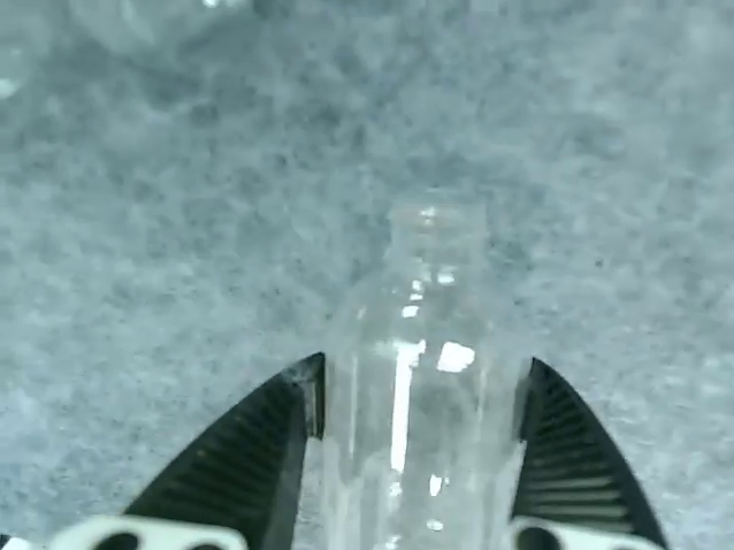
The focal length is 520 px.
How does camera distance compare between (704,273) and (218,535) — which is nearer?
(218,535)

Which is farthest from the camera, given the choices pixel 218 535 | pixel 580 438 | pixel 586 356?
pixel 586 356

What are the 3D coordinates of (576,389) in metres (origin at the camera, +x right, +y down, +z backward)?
(0.053, 0.029, -0.131)

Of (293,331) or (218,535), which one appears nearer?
(218,535)

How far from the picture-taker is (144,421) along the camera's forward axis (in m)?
0.161

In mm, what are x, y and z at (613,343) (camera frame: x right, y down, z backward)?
(59, 16, -122)

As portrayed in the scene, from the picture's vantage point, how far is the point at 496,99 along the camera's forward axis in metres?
0.099

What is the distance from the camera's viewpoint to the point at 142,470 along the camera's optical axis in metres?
0.172

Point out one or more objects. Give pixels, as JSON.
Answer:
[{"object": "clear bottle", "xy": [435, 262]}]

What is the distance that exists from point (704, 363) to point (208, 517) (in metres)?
0.113

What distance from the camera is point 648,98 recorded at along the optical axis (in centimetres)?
9.4

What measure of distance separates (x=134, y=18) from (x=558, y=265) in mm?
100

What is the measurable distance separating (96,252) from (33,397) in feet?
0.209

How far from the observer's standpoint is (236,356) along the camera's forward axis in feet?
0.466

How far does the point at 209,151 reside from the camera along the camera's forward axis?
0.113 metres

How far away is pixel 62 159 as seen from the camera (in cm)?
11.9

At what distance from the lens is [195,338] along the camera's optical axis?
0.141 m
